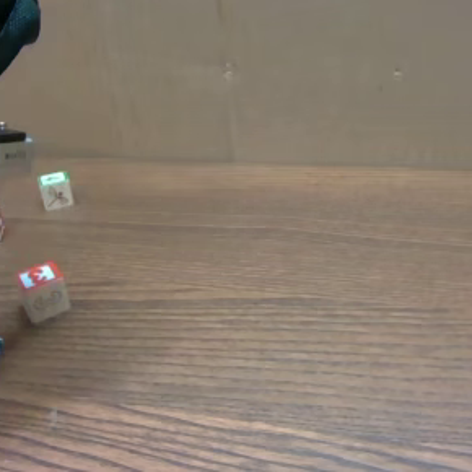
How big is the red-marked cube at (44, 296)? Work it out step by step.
True span: about 4.0 cm
Edge pixels: (35, 267), (51, 316)
Span in the image = sqrt((51 - 35)^2 + (316 - 267)^2) = 52 px
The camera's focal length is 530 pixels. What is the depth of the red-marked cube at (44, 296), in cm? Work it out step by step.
Depth = focal length * true span / span in the image = 530 * 4.0 / 52 = 40.8 cm
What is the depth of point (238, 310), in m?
0.400
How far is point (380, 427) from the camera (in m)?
0.300
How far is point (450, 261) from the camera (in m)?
0.443
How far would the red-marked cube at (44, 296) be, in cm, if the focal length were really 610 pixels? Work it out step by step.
Depth = focal length * true span / span in the image = 610 * 4.0 / 52 = 46.9 cm
